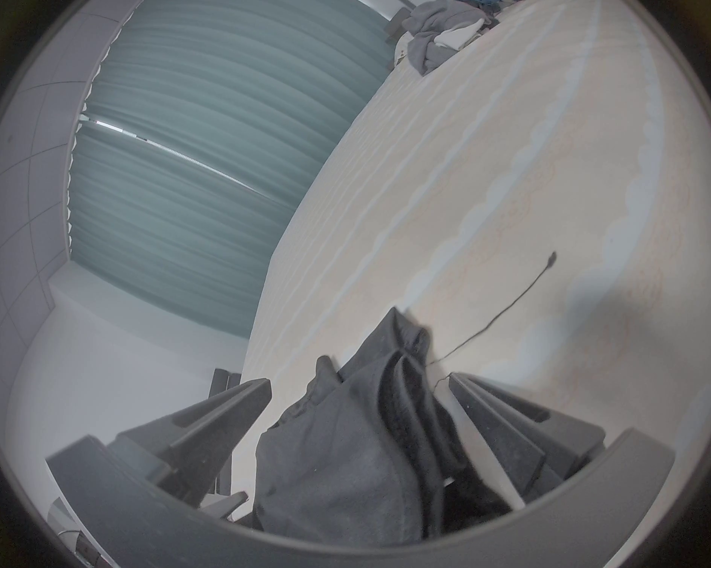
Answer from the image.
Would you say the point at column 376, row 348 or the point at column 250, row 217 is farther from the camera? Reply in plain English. the point at column 250, row 217
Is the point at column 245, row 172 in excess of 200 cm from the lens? Nope.
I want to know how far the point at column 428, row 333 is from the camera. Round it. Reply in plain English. 11 cm from the camera.
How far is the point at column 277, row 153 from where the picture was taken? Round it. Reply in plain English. Roughly 118 cm from the viewpoint.
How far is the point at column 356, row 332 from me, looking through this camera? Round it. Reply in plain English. Maybe 17 cm.
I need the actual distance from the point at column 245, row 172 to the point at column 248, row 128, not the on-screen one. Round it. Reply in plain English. About 32 cm.
